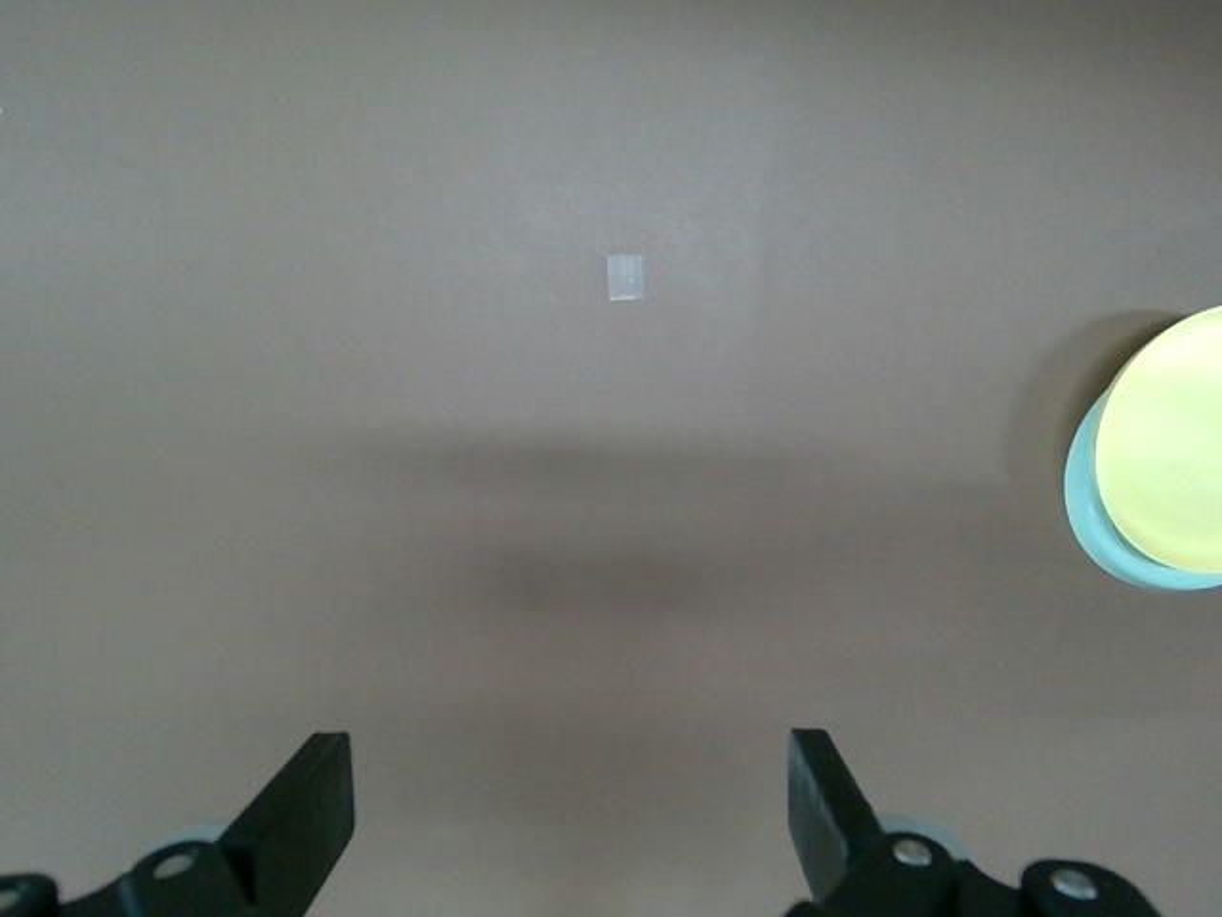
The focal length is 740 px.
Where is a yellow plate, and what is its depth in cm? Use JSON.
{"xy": [1159, 425], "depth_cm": 50.2}
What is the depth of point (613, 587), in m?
0.545
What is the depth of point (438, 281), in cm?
50.5
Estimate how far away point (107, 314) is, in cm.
50.8
